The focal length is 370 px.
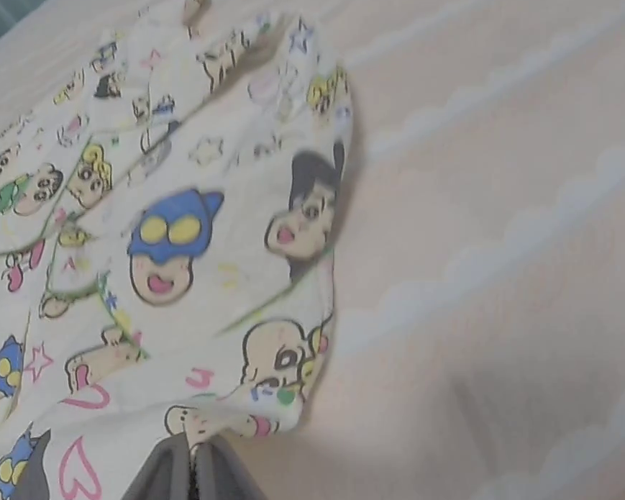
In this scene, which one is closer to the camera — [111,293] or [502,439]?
[502,439]

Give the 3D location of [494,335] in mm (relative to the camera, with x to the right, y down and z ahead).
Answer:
(67, 30, 137)

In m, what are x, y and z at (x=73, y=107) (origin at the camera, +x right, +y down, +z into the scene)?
(-0.227, -0.146, 0.303)

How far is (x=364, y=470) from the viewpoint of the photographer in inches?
4.81

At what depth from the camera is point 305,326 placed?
144mm

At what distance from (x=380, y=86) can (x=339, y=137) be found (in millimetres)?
68

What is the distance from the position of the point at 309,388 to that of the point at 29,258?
208mm

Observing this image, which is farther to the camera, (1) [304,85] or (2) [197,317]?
(1) [304,85]

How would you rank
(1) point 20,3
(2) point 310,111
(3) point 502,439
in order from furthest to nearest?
(1) point 20,3 > (2) point 310,111 > (3) point 502,439

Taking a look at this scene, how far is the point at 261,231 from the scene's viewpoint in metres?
0.147

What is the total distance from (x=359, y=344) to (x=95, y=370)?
0.114m

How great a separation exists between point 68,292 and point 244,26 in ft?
0.701

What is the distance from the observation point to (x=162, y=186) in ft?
0.701

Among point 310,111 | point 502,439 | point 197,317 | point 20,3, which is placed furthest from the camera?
point 20,3

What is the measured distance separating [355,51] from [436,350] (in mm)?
193

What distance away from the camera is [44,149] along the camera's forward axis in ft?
0.924

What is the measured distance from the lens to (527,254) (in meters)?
0.149

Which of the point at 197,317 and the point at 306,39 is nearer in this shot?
the point at 197,317

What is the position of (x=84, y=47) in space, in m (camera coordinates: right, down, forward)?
(-0.301, -0.294, 0.415)

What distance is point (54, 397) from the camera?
142mm

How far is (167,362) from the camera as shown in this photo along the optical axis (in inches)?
5.25

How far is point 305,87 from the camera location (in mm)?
214

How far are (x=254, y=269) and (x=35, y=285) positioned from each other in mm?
160
